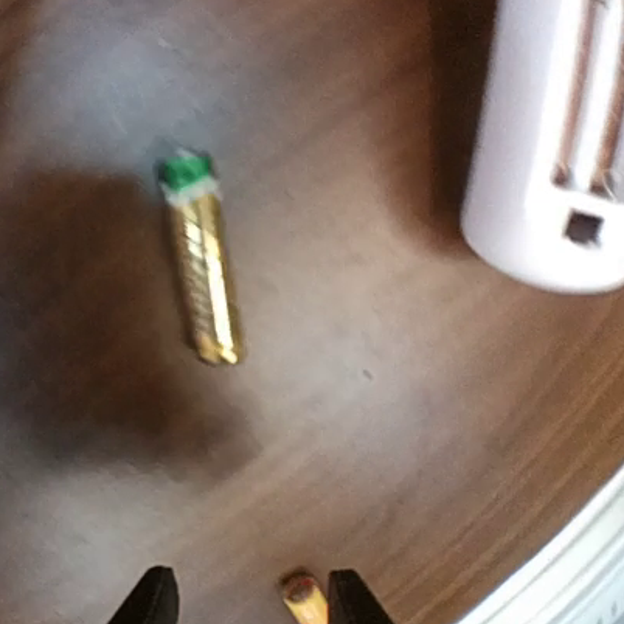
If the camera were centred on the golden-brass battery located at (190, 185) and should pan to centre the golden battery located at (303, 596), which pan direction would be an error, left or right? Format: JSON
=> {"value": "left"}
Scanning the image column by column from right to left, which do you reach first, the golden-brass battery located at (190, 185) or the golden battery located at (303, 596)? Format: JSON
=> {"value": "the golden battery"}
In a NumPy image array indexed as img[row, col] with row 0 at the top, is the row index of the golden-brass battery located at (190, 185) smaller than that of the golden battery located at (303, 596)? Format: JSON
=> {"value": "yes"}
